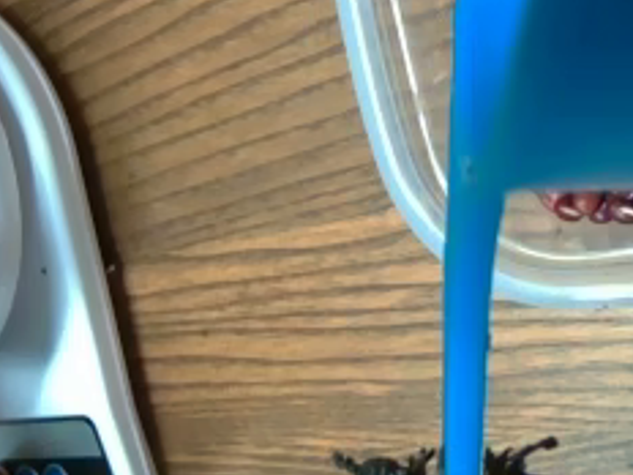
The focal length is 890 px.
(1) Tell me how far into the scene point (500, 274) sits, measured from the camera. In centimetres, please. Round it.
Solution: About 17 centimetres
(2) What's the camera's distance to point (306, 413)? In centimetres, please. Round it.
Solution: About 29 centimetres
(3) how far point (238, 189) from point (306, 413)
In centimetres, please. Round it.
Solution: About 8 centimetres
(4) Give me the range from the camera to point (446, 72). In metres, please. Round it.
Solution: About 0.19 metres
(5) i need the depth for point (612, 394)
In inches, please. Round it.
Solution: About 9 inches
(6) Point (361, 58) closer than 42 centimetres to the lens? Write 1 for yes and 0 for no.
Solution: 1
